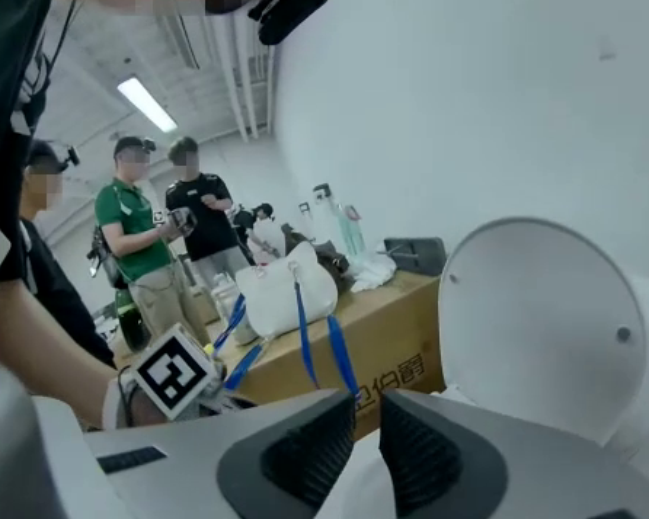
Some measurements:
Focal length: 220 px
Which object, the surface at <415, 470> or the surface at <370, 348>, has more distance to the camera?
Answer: The surface at <370, 348>.
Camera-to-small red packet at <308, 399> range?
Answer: No small red packet visible.
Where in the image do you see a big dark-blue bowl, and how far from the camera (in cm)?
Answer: Can't see any big dark-blue bowl.
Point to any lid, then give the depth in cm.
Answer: <537, 329>, 21 centimeters
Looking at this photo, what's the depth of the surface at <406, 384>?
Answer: 56 centimeters.
